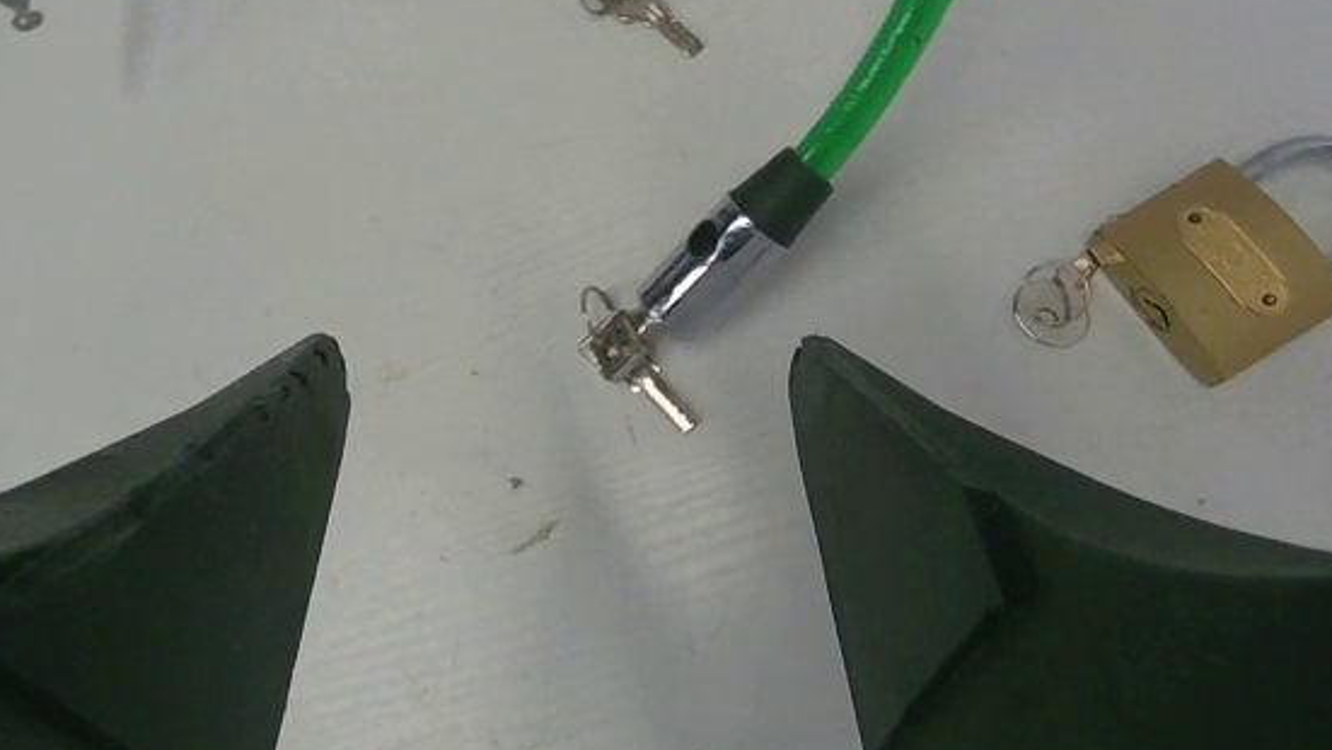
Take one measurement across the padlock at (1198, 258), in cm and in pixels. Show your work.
Actual size ≈ 4.8 cm
Opposite edges: (1160, 191), (1256, 359)
Size in the image = √((1256 - 1160)² + (359 - 191)²) = 193 px
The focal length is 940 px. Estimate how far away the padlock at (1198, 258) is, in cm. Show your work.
Depth = focal length × actual size / size in the image = 940 × 4.8 / 193 = 23.4 cm
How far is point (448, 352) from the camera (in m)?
0.29
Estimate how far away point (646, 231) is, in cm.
28.8
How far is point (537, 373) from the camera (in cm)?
28.1
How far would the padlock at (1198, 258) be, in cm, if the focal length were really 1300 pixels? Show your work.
Depth = focal length × actual size / size in the image = 1300 × 4.8 / 193 = 32.3 cm
